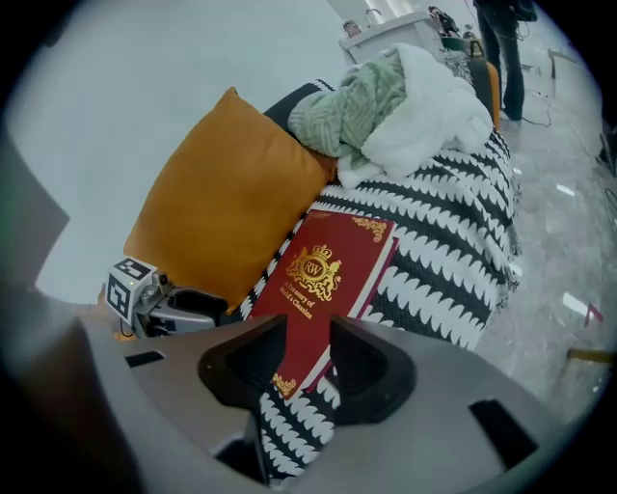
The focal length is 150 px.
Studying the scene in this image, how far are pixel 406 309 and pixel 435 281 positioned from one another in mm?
57

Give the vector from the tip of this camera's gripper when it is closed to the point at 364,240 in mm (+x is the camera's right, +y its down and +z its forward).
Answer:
(88, -59, 99)

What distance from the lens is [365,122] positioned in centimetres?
25.4

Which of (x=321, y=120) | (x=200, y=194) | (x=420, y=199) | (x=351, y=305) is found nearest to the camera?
(x=351, y=305)

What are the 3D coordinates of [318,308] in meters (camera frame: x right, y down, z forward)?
(0.013, 0.091, 0.200)

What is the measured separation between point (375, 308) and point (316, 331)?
3.66 inches

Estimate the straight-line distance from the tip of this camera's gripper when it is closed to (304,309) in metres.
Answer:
0.12

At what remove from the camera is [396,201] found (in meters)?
0.25

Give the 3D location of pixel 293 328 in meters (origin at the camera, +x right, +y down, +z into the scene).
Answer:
(-0.024, 0.128, 0.206)

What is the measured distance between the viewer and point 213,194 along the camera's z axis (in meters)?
0.27

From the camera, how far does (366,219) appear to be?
218mm

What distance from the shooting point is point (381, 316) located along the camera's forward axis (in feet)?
0.61

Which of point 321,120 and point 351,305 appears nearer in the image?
point 351,305

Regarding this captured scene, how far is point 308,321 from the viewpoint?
0.20m

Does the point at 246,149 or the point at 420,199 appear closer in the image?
the point at 420,199

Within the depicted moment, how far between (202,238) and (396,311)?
1.303ft

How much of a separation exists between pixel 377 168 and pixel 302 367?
1.307 ft

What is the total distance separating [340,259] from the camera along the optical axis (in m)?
0.22

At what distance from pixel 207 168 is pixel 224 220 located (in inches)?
4.72

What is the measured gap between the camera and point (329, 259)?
22.8 cm

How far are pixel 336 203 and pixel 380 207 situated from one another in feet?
0.36

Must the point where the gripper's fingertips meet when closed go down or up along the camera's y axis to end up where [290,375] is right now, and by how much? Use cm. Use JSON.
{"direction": "down", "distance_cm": 13.7}

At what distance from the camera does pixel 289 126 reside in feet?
1.24

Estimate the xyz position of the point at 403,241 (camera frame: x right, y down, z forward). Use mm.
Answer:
(153, -6, 213)

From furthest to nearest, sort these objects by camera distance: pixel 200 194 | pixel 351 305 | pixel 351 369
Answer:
1. pixel 200 194
2. pixel 351 305
3. pixel 351 369

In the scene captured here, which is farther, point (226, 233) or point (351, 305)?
point (226, 233)

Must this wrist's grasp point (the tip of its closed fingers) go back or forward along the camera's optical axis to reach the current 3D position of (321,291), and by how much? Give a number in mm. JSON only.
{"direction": "forward", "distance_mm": 103}
